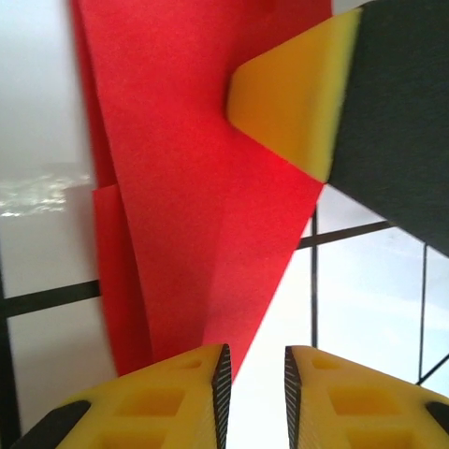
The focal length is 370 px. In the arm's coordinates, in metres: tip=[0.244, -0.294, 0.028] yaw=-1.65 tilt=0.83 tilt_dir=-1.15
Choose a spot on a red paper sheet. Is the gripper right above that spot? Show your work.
Red paper sheet: pixel (218, 210)
Going straight down, the gripper lands at: (209, 338)
Offset right in the picture ≈ 0.003 m
Offset up in the picture ≈ 0.037 m
Picture right, in the arm's axes = (cos(yaw), sin(yaw)) = (cos(-1.65), sin(-1.65)) = (-0.079, -0.997)
Picture up, in the arm's axes = (-sin(yaw), cos(yaw)) = (0.997, -0.079)
Move = offset right × picture right + offset up × picture up = 0.003 × (-0.079, -0.997) + 0.037 × (0.997, -0.079) = (0.037, -0.006) m
Target = tip + move = (0.244, -0.294) + (0.037, -0.006) = (0.281, -0.300) m
Length of the move = √(0.037² + (-0.006)²) = 0.037 m
Lined up (within 0.02 m)? 0.037 ≥ 0.02, so no
